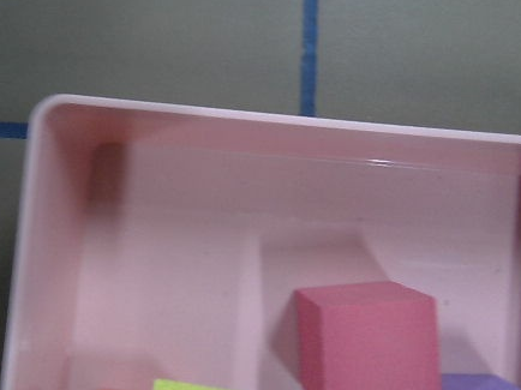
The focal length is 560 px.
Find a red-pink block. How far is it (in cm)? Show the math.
Pixel: (367, 334)
Edge pixels: (300, 356), (438, 346)
Span in the image = sqrt((438 - 300)**2 + (356 - 346)**2) = 138 px
Real span ~ 7.6 cm
Distance from the camera = focal length * real span / span in the image = 560 * 7.6 / 138 = 30.8 cm
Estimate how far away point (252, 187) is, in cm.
34.2
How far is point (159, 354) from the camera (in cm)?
33.5
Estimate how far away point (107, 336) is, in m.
0.334
